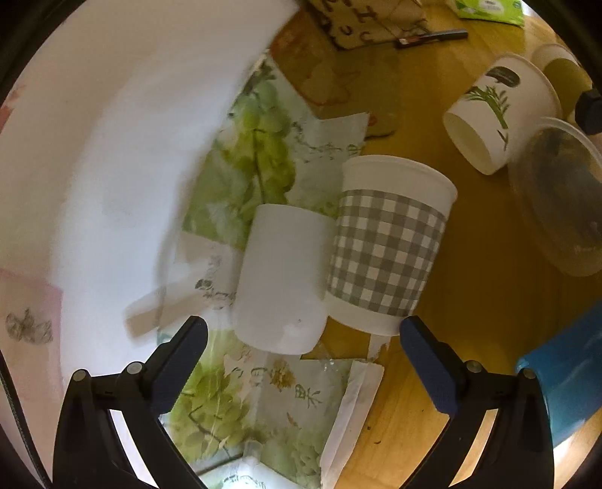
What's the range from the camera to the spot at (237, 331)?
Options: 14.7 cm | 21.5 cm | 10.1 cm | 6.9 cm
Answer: 14.7 cm
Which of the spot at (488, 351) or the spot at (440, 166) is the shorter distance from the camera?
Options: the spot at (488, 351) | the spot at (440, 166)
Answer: the spot at (488, 351)
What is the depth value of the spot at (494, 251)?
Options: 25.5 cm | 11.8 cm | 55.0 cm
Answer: 11.8 cm
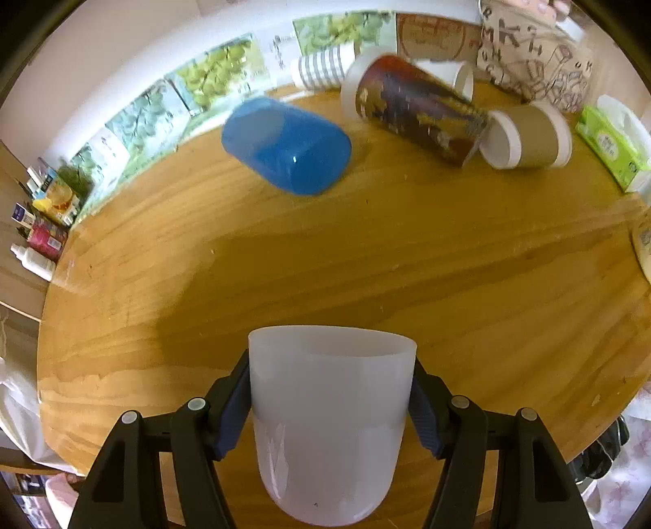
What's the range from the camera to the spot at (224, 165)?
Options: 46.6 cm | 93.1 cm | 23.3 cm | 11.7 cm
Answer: 23.3 cm
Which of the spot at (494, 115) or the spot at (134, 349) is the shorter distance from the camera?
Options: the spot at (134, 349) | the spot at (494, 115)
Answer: the spot at (494, 115)
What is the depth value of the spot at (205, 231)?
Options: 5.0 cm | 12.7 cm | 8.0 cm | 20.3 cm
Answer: 20.3 cm
